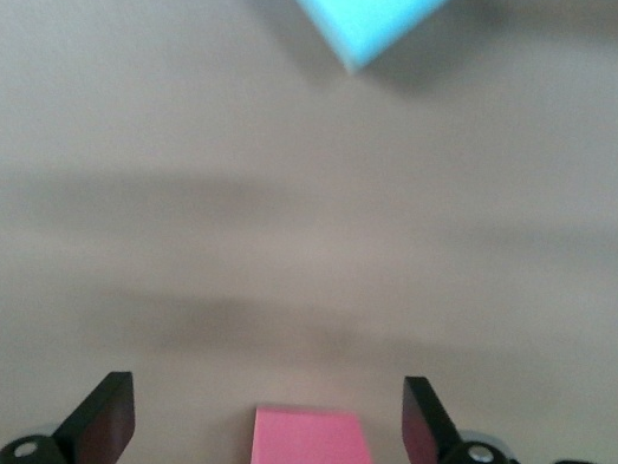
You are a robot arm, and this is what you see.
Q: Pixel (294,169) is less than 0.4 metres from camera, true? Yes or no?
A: yes
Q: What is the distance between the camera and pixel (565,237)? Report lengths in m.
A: 0.238 metres
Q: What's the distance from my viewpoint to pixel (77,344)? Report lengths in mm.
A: 264 millimetres
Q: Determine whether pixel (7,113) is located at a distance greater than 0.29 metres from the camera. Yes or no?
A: no
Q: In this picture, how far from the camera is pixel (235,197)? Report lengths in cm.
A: 23.7 centimetres
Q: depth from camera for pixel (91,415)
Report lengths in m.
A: 0.121 metres
